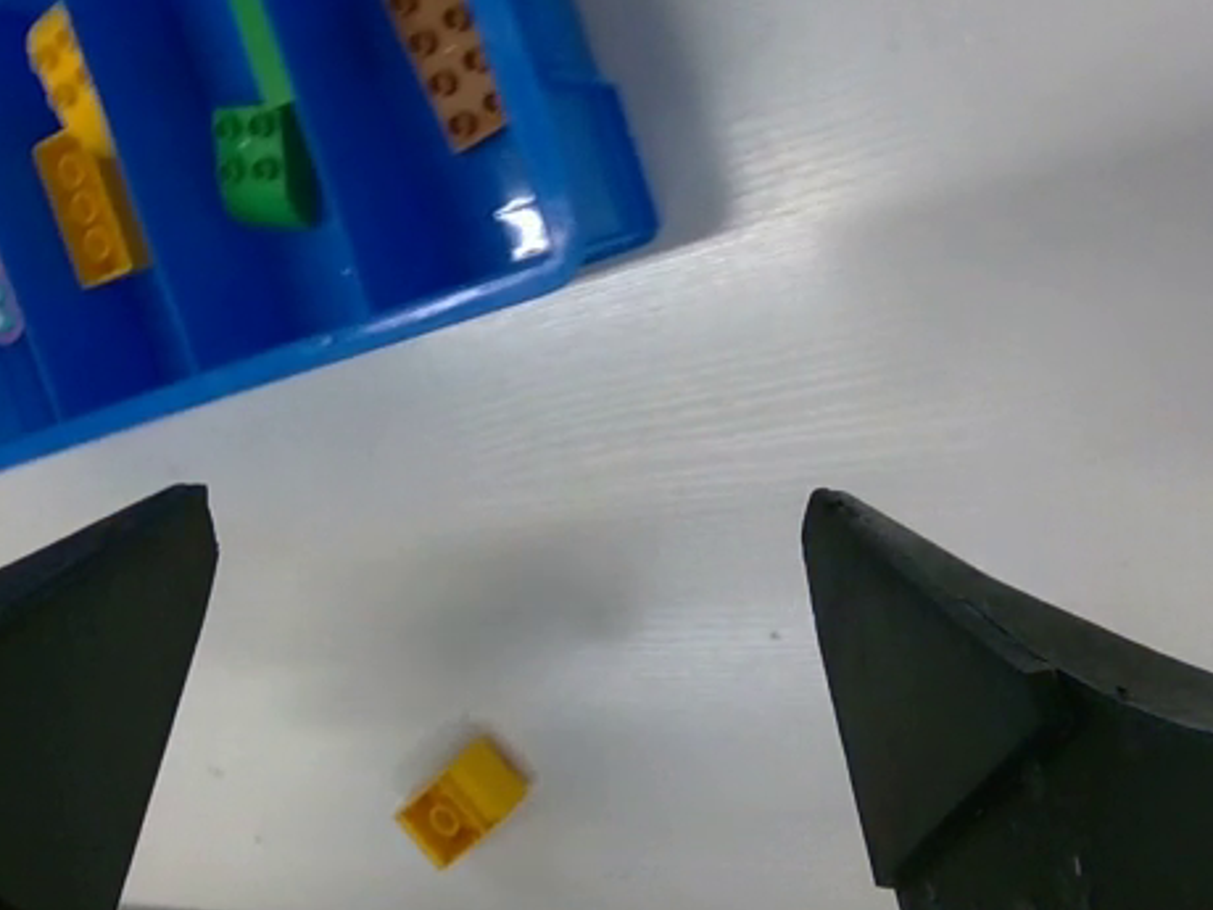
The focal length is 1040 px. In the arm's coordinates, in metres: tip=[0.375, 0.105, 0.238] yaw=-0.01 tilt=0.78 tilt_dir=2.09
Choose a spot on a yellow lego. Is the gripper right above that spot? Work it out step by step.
Yellow lego: pixel (465, 797)
Spot straight below the gripper: (830, 311)
Offset right in the picture ≈ -0.134 m
Offset up in the picture ≈ -0.211 m
Picture right, in the arm's axes = (cos(yaw), sin(yaw)) = (cos(-0.01), sin(-0.01)) = (1.000, -0.010)
Picture up, in the arm's axes = (-sin(yaw), cos(yaw)) = (0.010, 1.000)
Move = offset right × picture right + offset up × picture up = -0.134 × (1.000, -0.010) + (-0.211) × (0.010, 1.000) = (-0.136, -0.210) m
Target = tip + move = (0.375, 0.105) + (-0.136, -0.210) = (0.239, -0.105) m
Distance to move = √((-0.136)² + (-0.210)²) = 0.250 m
Lined up (within 0.02 m)? 0.250 ≥ 0.02, so no
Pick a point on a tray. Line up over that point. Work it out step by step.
Tray: pixel (207, 378)
Spot straight below the gripper: (830, 311)
Offset right in the picture ≈ -0.187 m
Offset up in the picture ≈ -0.024 m
Picture right, in the arm's axes = (cos(yaw), sin(yaw)) = (cos(-0.01), sin(-0.01)) = (1.000, -0.010)
Picture up, in the arm's axes = (-sin(yaw), cos(yaw)) = (0.010, 1.000)
Move = offset right × picture right + offset up × picture up = -0.187 × (1.000, -0.010) + (-0.024) × (0.010, 1.000) = (-0.187, -0.022) m
Target = tip + move = (0.375, 0.105) + (-0.187, -0.022) = (0.188, 0.083) m
Distance to move = √((-0.187)² + (-0.022)²) = 0.188 m
Lined up to begin with (within 0.02 m)? 0.188 ≥ 0.02, so no
